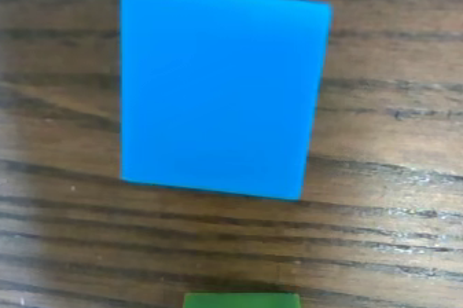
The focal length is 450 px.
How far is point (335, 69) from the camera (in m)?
0.082
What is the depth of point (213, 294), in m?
0.099
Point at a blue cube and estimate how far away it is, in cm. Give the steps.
Position in the image: (223, 48)
Edge pixels: (121, 79), (315, 102)
Span in the image = √((315 − 121)² + (102 − 79)²) = 195 px
Real span ≈ 2.6 cm
Distance from the camera = focal length × real span / span in the image = 450 × 2.6 / 195 = 6.0 cm
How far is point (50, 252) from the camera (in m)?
0.100
